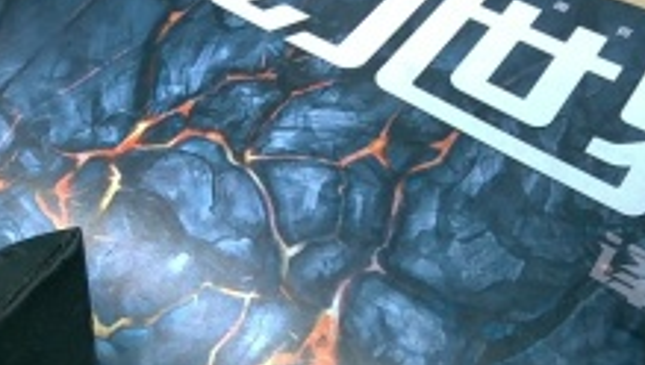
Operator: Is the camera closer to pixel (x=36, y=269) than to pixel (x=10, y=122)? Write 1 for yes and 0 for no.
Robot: 1
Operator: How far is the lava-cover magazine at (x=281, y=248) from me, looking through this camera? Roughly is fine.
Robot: About 11 cm
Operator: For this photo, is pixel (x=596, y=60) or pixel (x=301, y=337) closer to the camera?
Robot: Pixel (x=301, y=337)
